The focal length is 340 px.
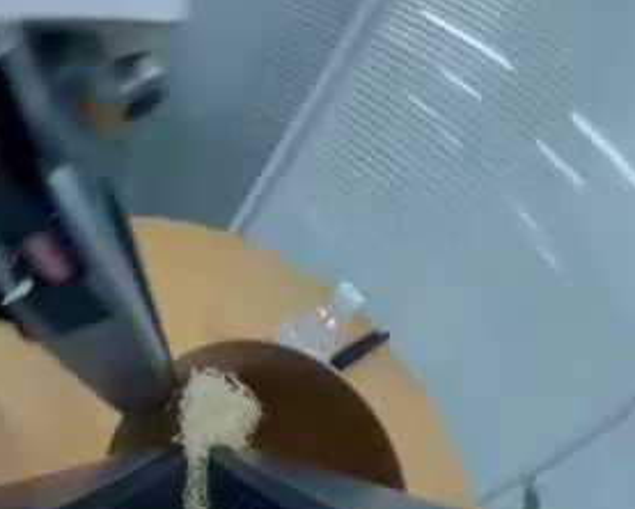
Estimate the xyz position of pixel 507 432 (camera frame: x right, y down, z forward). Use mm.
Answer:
(523, 444, 848)

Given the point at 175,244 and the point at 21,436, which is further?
the point at 175,244

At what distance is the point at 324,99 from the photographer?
94.0 centimetres

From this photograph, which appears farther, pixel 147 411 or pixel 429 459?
pixel 429 459

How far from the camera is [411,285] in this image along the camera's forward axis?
36.06 inches

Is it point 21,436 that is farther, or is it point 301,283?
point 301,283

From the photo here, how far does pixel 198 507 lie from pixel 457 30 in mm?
1007

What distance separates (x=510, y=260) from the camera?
0.825 meters

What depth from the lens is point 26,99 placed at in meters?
0.058

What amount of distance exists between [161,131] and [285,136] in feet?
1.724

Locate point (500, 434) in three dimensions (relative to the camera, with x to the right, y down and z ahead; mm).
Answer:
(509, 454, 855)

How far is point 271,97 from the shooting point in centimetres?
99.0

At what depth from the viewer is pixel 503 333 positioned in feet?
2.767

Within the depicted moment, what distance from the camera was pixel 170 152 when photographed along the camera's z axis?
1.163 metres

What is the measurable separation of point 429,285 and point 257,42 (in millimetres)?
844

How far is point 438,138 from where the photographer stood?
2.793 ft

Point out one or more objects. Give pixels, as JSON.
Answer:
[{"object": "bowl", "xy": [322, 416]}]

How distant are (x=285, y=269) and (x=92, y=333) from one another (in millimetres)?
754
